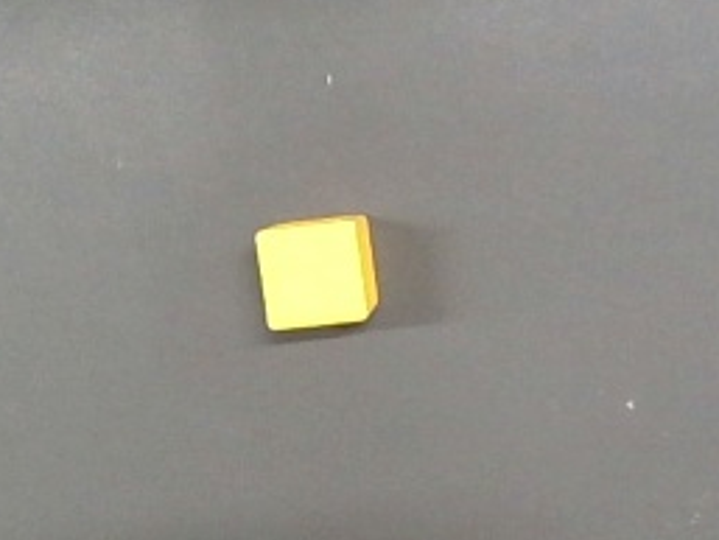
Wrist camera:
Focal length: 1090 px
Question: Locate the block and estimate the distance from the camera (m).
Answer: (317, 272), 0.54 m

